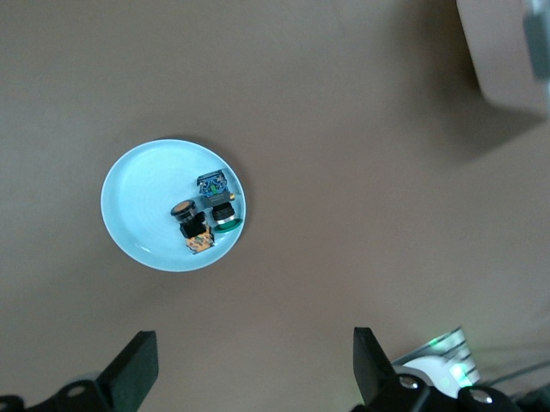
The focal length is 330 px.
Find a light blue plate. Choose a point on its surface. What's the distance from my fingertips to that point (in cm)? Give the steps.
Where the fingertips would meet: at (256, 335), depth ≈ 16.4 cm
Light blue plate: at (155, 175), depth ≈ 43.6 cm
Ahead = object depth - fingertip depth = 43.6 - 16.4 = 27.2 cm
Right of the fingertips ≈ -14.9 cm
Down from the fingertips ≈ -10.7 cm
Distance = √(ahead² + right² + down²) = √(27.2² + (-14.9)² + (-10.7)²) = 32.8 cm
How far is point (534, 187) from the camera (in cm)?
52.6
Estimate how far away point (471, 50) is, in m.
0.422
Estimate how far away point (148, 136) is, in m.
0.421
